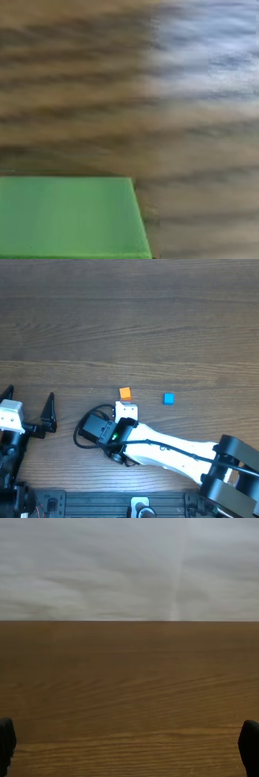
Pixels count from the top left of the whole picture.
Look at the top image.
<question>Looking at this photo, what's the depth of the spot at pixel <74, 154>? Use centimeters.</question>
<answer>9.5 cm</answer>
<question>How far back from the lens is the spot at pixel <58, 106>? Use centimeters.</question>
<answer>9.2 cm</answer>
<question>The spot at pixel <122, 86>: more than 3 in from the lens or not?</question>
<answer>Yes</answer>
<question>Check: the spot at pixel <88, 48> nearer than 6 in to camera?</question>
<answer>Yes</answer>
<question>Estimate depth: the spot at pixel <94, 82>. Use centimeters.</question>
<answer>9.1 cm</answer>
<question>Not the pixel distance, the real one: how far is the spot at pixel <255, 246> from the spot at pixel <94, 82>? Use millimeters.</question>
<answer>50 mm</answer>
